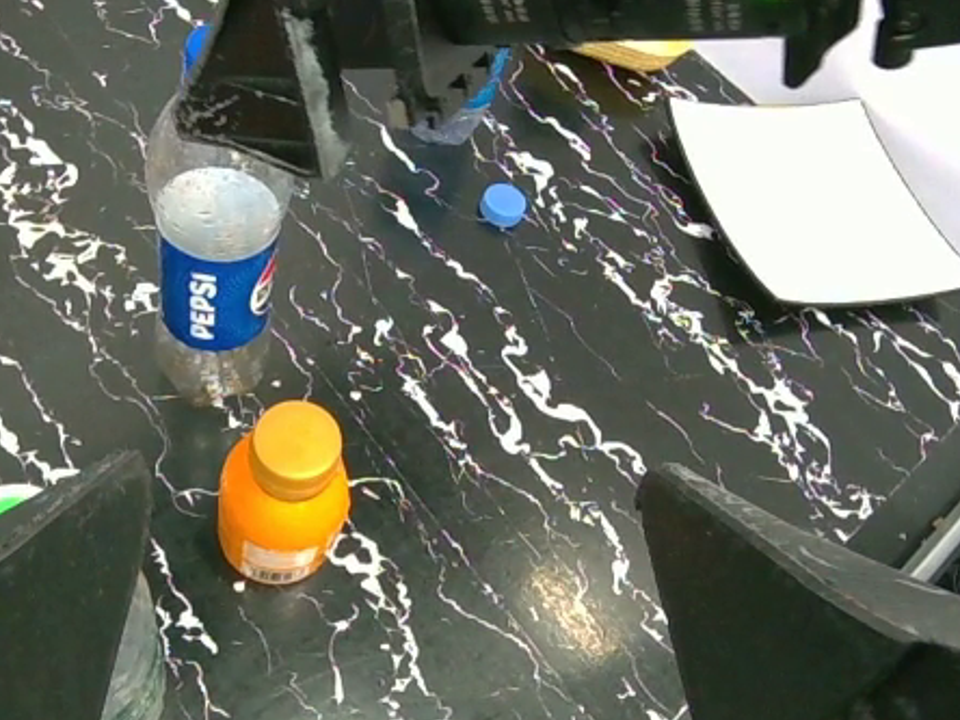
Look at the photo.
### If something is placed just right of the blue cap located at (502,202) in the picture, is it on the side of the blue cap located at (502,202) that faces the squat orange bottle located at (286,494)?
no

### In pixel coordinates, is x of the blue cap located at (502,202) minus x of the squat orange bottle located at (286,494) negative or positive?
positive

